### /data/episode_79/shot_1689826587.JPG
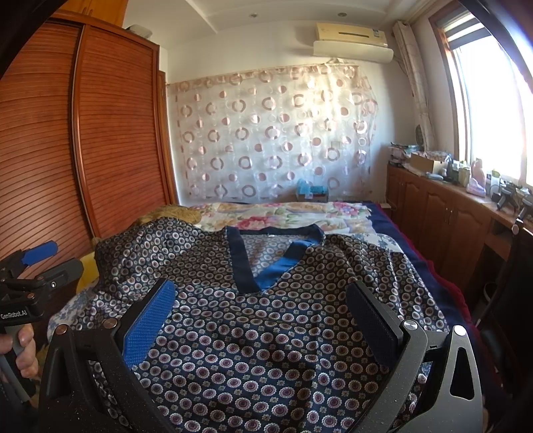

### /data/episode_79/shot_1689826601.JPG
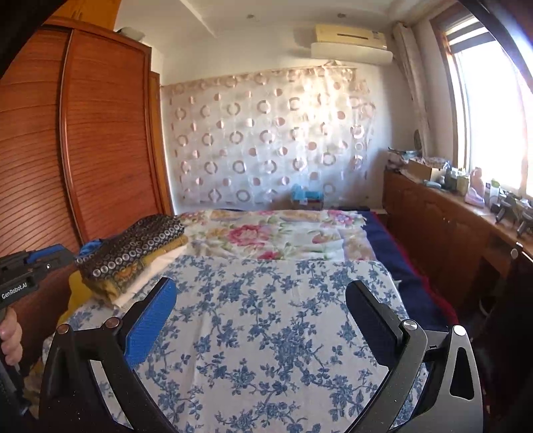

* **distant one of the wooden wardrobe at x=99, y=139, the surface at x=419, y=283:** the wooden wardrobe at x=99, y=139
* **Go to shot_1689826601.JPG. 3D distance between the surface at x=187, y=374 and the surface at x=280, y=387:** 13cm
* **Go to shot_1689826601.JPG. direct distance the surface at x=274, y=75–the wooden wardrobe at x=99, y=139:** 168cm
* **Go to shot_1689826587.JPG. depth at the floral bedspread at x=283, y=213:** 138cm
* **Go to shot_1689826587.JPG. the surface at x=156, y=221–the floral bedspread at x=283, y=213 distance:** 102cm
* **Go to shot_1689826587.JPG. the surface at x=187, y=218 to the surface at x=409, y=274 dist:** 52cm
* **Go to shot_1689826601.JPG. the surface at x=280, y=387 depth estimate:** 20cm
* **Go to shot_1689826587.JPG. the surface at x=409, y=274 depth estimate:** 28cm
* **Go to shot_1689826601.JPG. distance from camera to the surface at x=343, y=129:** 176cm
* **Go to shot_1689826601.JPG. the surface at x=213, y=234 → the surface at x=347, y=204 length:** 146cm
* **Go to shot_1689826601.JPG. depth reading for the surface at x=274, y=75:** 167cm
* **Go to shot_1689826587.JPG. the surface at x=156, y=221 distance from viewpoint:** 44cm
